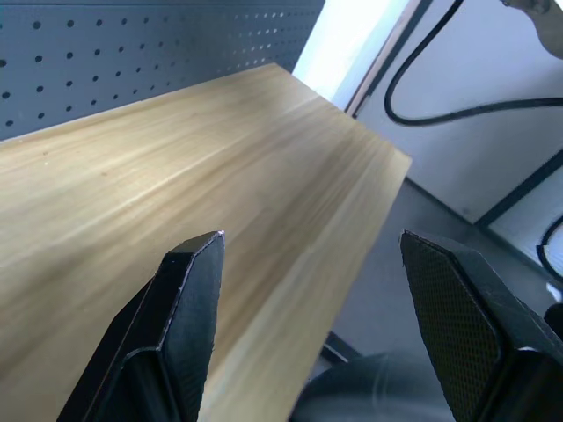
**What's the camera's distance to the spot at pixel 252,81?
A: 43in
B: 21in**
B: 21in

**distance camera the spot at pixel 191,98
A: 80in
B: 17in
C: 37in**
B: 17in

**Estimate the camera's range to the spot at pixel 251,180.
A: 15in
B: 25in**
A: 15in

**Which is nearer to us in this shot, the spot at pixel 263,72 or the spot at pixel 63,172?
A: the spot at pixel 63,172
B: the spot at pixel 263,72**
A: the spot at pixel 63,172

